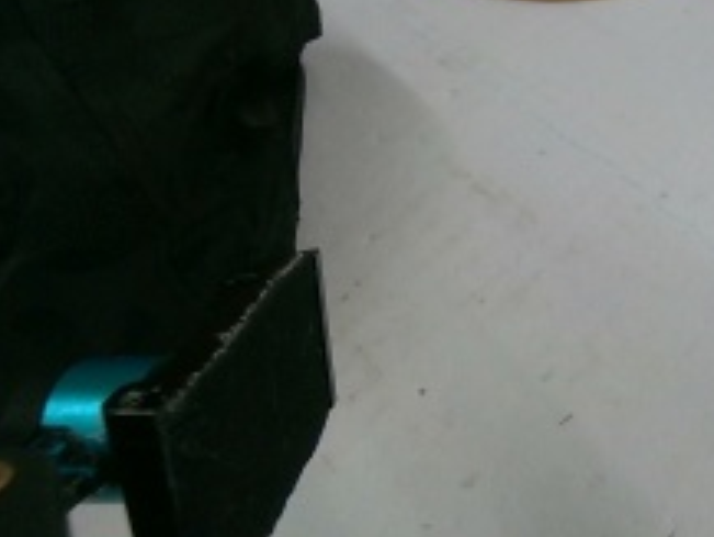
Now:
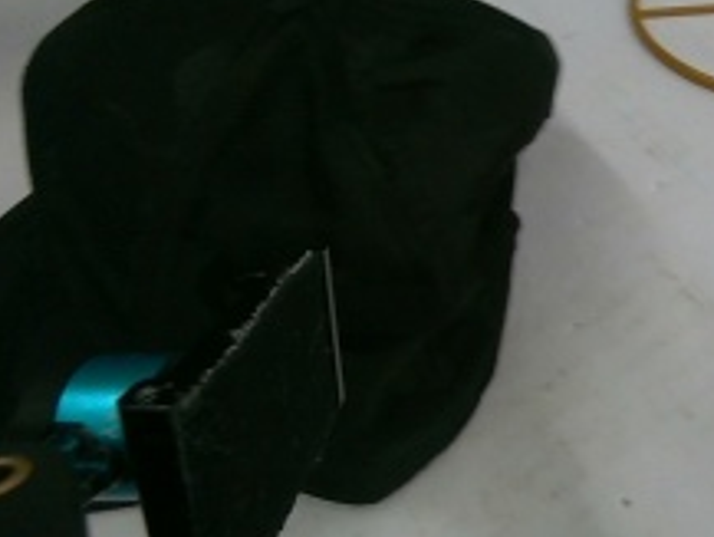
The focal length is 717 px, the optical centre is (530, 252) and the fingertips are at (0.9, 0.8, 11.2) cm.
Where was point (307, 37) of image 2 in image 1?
out of view
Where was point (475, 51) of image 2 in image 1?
out of view
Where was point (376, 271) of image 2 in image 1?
[79, 189]
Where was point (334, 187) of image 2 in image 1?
[16, 109]
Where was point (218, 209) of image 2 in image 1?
out of view
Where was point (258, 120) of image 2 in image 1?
out of view
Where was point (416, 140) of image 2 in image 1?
[109, 50]
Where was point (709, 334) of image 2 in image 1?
[500, 222]
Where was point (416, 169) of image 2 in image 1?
[110, 79]
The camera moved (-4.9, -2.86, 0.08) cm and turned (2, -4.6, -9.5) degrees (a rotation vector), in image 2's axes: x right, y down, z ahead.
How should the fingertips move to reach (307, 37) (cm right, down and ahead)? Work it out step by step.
Match in image 1: out of view, so can't triangulate
Depth by eye ≈ 17.3 cm
Right of the camera = (x − centre x) × depth / focal length = (307 − 530) × 17.3 / 717 = -5.4 cm
Down from the camera = (y − centre y) × depth / focal length = (37 − 252) × 17.3 / 717 = -5.2 cm
From the fingertips = (right, down, depth) − fingertips = (-5.4, -5.2, 17.3) − (0.9, 0.8, 11.2) = (-6.3, -6.0, 6.1) cm
If I closed now, would that point be between the fingertips? no
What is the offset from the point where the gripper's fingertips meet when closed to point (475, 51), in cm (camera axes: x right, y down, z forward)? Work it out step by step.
Match in image 1: out of view, so can't triangulate
Depth by eye ≈ 19.8 cm
Right of the camera = (x − centre x) × depth / focal length = (475 − 530) × 19.8 / 717 = -1.5 cm
Down from the camera = (y − centre y) × depth / focal length = (51 − 252) × 19.8 / 717 = -5.6 cm
From the fingertips = (right, down, depth) − fingertips = (-1.5, -5.6, 19.8) − (0.9, 0.8, 11.2) = (-2.4, -6.4, 8.6) cm
If I closed now, would that point be between the fingertips? no
